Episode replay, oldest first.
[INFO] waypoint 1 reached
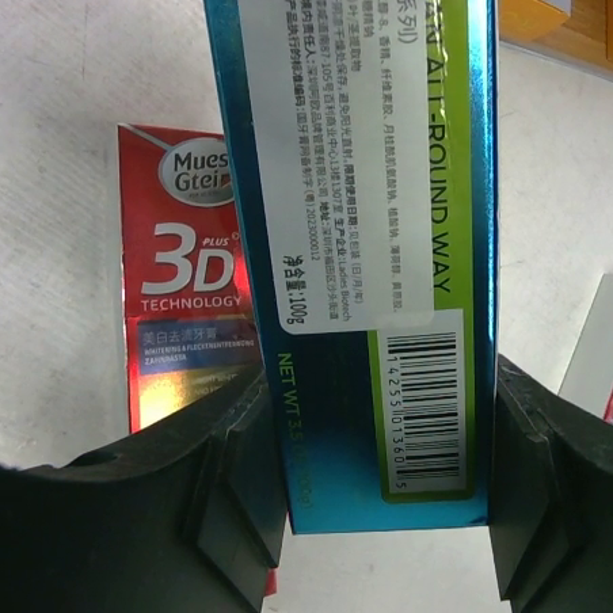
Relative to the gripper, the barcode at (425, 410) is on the right.
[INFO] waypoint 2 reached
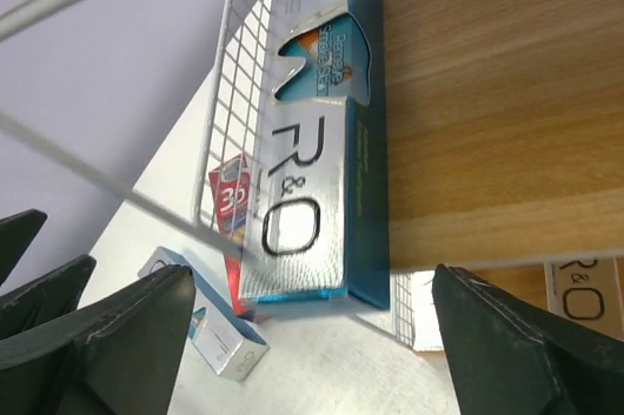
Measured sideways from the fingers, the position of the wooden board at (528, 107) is 3.6 inches right.
